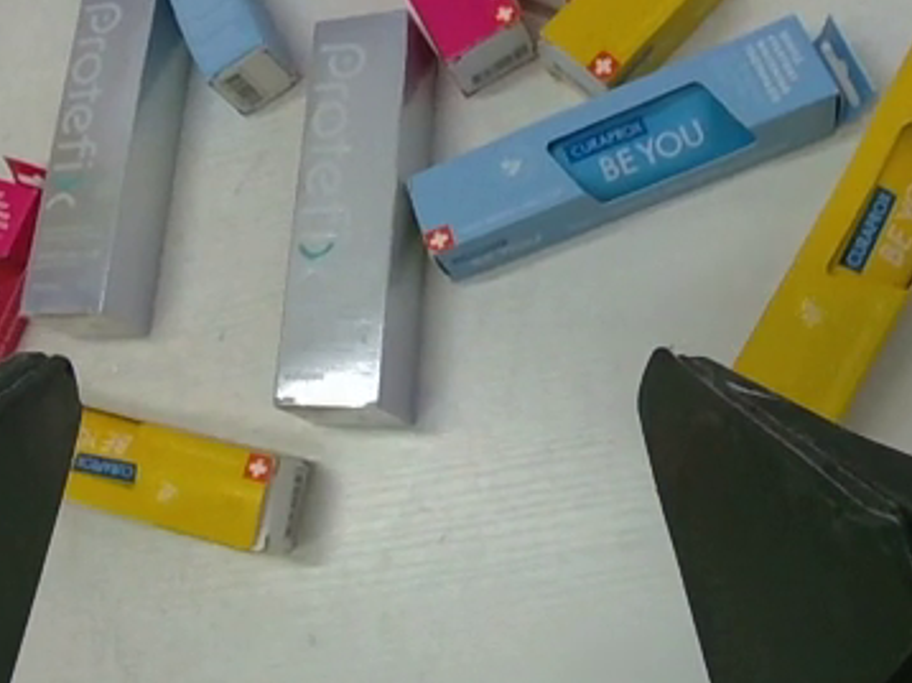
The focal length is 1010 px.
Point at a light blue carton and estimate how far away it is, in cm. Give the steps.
Pixel: (727, 108)
Endpoints: (422, 230), (855, 57)
Size in the image = sqrt((855 - 422)^2 + (230 - 57)^2) = 466 px
True size: about 17.1 cm
Distance from the camera = focal length * true size / size in the image = 1010 * 17.1 / 466 = 37.1 cm
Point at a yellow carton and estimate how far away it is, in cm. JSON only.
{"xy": [829, 319], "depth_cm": 32.0}
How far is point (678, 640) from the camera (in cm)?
33.6
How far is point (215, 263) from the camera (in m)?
0.454
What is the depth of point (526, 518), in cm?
36.7
